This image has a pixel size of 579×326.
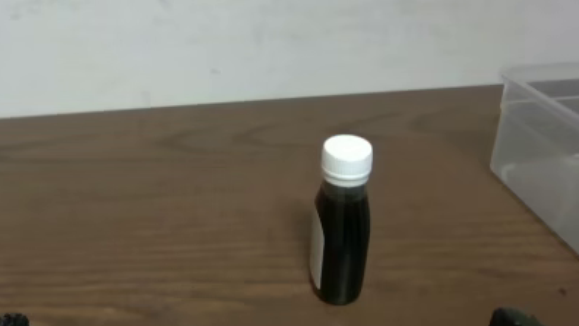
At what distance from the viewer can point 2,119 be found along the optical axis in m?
0.564

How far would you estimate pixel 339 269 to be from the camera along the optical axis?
308 mm

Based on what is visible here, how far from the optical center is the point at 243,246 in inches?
14.70

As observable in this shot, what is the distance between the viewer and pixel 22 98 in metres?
0.561

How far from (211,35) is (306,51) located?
0.120 meters

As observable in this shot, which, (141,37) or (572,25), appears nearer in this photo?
(141,37)

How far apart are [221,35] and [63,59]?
19.1cm

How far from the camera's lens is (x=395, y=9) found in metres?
0.596

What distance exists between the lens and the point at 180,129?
1.793ft

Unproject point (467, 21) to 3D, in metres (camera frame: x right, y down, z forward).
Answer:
(0.223, -0.179, 0.622)

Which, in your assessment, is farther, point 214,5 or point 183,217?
point 214,5

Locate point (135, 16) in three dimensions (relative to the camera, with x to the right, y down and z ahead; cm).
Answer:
(-18.0, -17.0, 53.9)

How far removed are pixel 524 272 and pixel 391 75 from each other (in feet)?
1.129

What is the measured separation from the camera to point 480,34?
63.4 centimetres

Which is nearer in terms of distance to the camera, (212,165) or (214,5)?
(212,165)

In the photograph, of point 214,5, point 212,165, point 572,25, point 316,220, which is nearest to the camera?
point 316,220

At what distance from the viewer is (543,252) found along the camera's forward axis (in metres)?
0.378

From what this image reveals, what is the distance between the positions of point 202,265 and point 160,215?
7.6cm

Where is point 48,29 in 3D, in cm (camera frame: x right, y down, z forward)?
(-27.9, -15.4, 52.8)

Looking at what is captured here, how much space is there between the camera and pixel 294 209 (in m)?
0.418

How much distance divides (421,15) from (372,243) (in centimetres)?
34.7

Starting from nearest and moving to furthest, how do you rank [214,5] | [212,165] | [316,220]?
[316,220] < [212,165] < [214,5]

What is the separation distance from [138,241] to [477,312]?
10.00 inches
